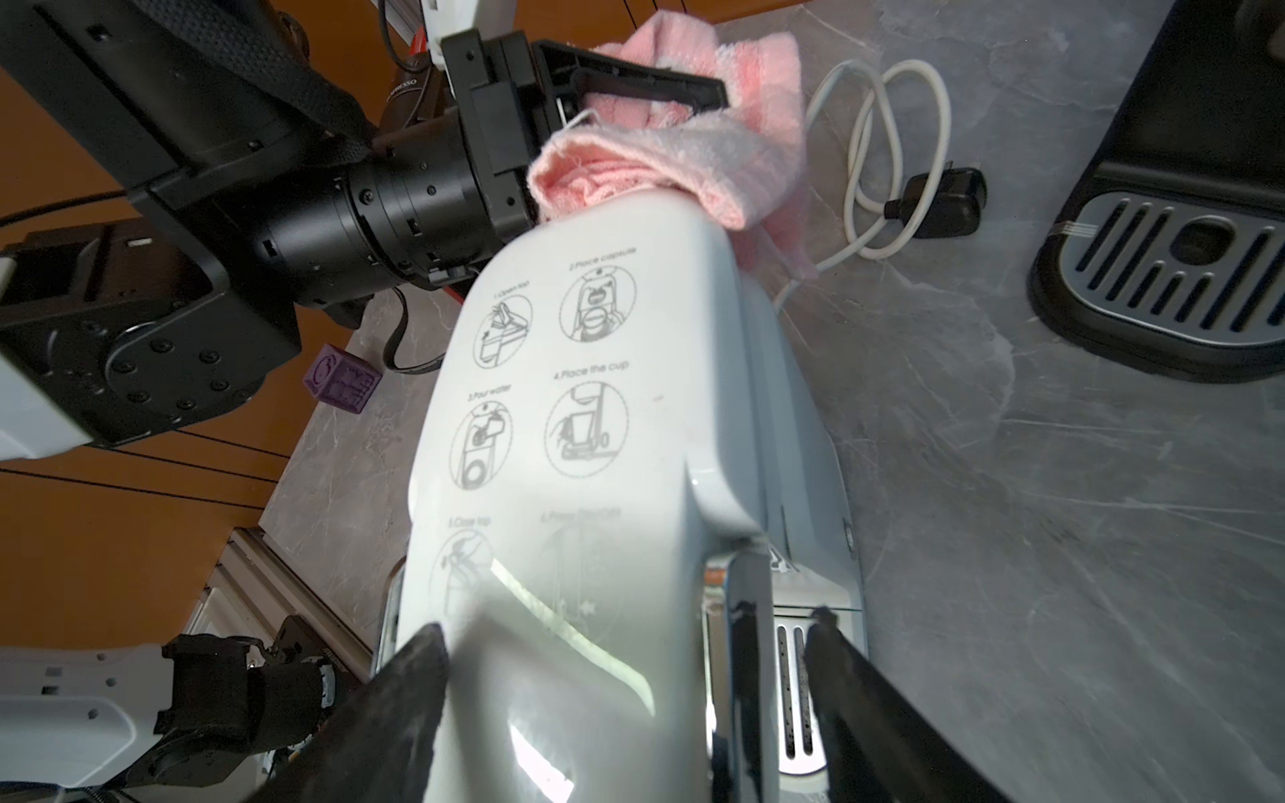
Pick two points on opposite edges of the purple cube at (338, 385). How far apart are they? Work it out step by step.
Actual size ≈ 6.1 cm
Edges: (329, 403), (353, 356)
Size in pixels = √((353 - 329)² + (403 - 356)²) = 53 px
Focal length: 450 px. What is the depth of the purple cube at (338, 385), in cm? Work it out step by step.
Depth = focal length · actual size / size in pixels = 450 · 6.1 / 53 = 51.8 cm
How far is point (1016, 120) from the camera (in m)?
0.324
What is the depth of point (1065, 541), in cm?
23.7
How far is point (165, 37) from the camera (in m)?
0.135
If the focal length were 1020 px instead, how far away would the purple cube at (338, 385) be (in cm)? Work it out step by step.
Depth = focal length · actual size / size in pixels = 1020 · 6.1 / 53 = 117.4 cm
